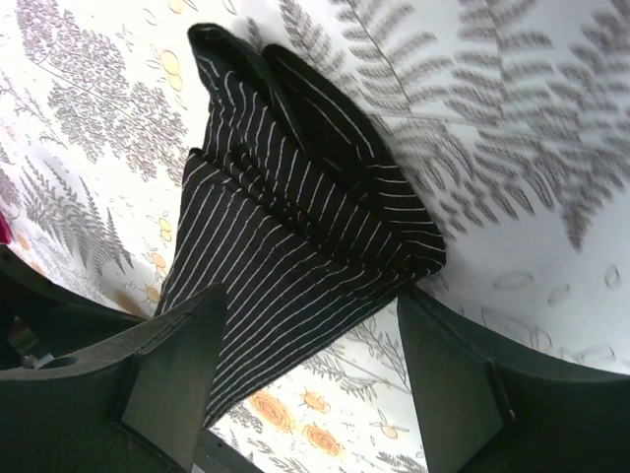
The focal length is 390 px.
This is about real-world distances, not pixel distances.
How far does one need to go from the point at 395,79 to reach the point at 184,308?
92mm

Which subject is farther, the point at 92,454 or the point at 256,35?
the point at 256,35

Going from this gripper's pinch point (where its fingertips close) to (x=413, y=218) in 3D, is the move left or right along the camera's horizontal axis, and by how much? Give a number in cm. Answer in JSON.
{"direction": "right", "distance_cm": 3.5}

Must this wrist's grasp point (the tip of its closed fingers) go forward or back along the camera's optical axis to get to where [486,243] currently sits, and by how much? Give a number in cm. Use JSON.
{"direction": "back", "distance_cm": 2.6}

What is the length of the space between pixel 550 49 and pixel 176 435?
0.131 meters

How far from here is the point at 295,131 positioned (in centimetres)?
13.4

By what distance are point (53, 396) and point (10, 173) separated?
358 mm

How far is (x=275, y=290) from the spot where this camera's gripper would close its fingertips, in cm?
3.2

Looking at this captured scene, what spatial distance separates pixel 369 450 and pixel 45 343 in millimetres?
238

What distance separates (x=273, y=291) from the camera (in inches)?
7.00

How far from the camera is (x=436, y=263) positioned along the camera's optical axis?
0.135 metres

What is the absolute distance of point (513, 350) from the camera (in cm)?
8.3

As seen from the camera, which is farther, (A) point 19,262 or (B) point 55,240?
(B) point 55,240

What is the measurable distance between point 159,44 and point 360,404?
195 mm

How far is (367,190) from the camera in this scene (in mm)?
135

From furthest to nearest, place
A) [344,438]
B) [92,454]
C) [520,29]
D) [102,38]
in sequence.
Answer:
[344,438]
[102,38]
[520,29]
[92,454]

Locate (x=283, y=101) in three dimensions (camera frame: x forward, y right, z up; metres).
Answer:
(0.130, -0.011, 0.047)

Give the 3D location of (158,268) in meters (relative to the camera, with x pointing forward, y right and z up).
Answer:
(0.256, -0.104, -0.018)

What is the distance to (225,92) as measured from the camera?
142 mm

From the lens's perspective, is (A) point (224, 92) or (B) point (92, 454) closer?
(B) point (92, 454)

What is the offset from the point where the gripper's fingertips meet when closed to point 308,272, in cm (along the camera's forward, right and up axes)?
(1.1, -0.1, 0.6)

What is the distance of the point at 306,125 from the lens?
0.136 metres

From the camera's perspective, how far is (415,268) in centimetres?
14.0

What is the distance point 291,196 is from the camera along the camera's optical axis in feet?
0.489

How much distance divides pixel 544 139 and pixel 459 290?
0.058m

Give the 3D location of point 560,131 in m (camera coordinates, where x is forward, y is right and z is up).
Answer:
(0.098, 0.063, 0.028)

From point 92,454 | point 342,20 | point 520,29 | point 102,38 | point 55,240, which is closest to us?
point 92,454
